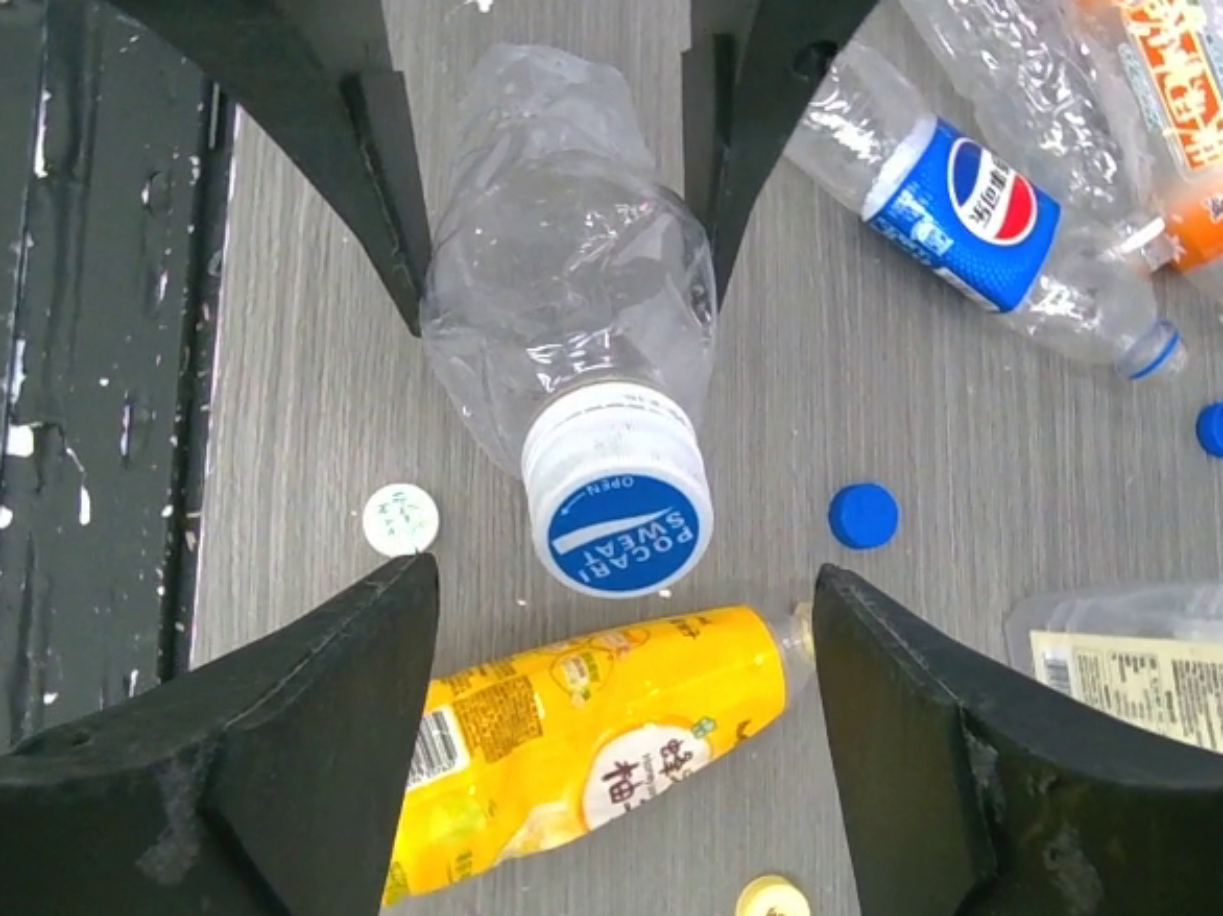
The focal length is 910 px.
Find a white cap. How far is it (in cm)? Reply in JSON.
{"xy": [610, 451], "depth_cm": 13.7}
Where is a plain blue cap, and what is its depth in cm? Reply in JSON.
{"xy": [862, 508], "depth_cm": 40.8}
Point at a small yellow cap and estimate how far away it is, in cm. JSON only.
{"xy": [771, 904], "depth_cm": 38.2}
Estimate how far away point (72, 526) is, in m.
0.342
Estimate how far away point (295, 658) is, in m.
0.099
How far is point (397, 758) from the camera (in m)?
0.127
